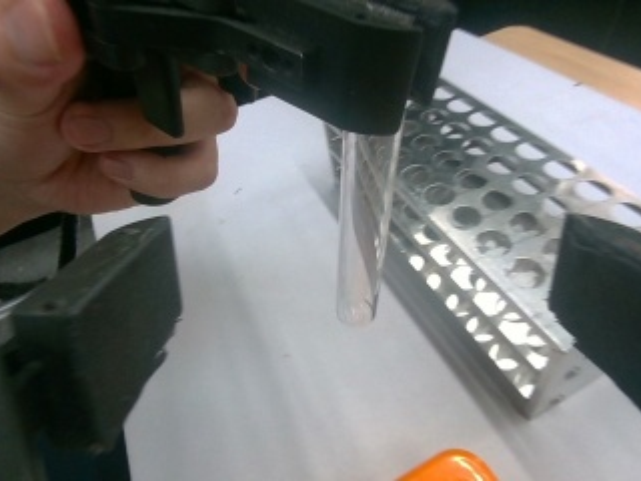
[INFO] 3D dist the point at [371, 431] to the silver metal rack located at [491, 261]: 113 mm.
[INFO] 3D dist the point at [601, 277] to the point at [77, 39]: 135 mm.
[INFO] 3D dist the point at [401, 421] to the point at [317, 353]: 66 mm.
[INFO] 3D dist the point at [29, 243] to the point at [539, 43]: 1483 mm.
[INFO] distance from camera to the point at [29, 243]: 1386 mm.
